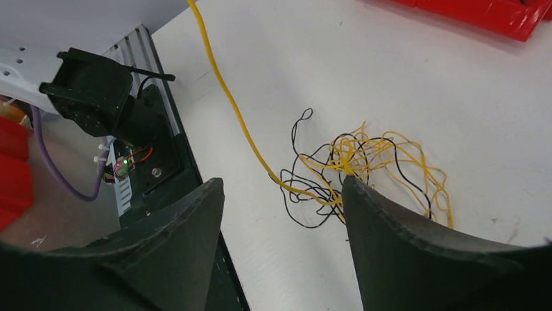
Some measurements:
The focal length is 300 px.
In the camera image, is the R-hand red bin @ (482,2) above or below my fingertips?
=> In the camera image, the R-hand red bin @ (482,2) is above the fingertips.
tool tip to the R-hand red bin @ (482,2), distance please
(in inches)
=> Looks like 11.7 in.
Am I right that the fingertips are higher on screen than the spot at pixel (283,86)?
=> No.
